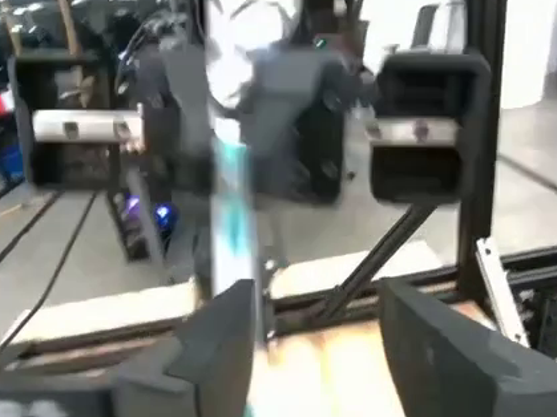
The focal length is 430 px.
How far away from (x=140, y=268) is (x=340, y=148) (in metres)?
2.56

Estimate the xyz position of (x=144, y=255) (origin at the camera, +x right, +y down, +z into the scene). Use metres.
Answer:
(-0.811, 0.287, 2.597)

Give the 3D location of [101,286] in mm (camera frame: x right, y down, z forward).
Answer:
(-1007, 444, 2439)

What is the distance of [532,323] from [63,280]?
8.351ft

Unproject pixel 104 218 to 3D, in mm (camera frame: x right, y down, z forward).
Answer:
(-1368, 80, 3384)

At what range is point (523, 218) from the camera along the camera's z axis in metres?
2.49

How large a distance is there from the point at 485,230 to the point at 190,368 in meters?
0.61

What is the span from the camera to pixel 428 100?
0.581 ft

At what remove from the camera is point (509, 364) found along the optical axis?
0.205 feet

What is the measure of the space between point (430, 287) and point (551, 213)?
7.437 feet

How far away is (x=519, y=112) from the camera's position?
14.069 ft

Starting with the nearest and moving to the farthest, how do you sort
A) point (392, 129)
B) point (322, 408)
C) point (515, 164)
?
1. point (392, 129)
2. point (322, 408)
3. point (515, 164)

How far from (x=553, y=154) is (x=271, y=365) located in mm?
3422

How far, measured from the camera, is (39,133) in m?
0.18

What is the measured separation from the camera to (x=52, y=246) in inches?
119.05

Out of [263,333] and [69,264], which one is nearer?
[263,333]

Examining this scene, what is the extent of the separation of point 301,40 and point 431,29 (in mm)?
4533

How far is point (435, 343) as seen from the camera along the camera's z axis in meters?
0.07

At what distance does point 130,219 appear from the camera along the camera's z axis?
251.9 cm

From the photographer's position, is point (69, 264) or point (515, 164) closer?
point (69, 264)

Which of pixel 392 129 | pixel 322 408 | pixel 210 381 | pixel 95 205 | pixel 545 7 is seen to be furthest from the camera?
pixel 545 7

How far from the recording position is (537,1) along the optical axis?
396.5 cm

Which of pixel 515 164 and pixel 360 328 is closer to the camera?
pixel 360 328
